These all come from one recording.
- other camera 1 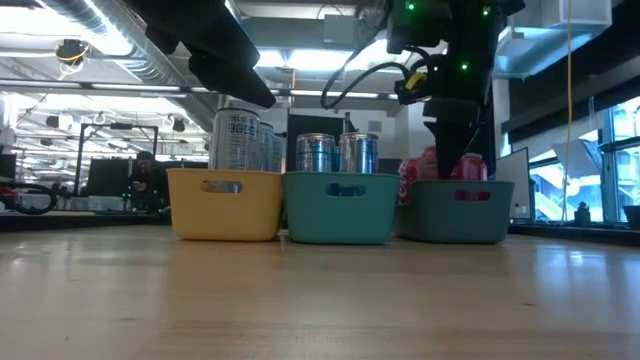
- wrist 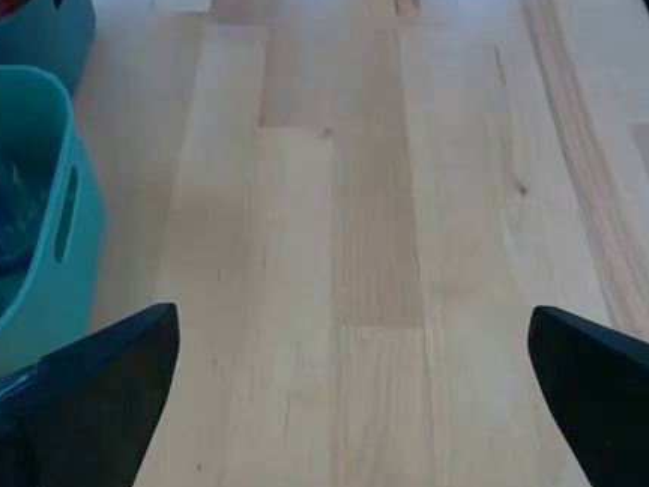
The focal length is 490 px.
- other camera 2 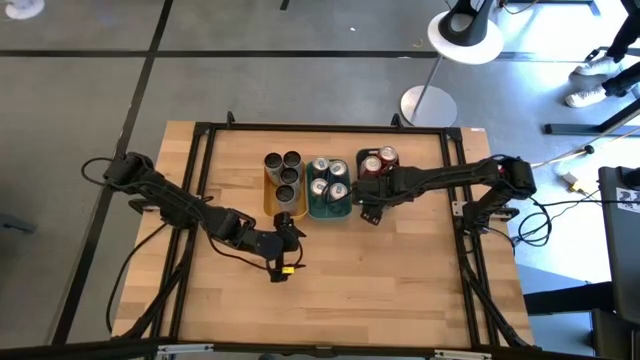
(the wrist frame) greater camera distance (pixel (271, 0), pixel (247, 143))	pixel (271, 0)
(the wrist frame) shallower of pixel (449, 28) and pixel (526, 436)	pixel (526, 436)
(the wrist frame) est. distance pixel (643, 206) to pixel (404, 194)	138 mm
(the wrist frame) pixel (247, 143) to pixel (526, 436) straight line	220 mm
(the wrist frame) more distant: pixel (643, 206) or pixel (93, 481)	pixel (643, 206)
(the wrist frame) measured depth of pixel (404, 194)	288 mm
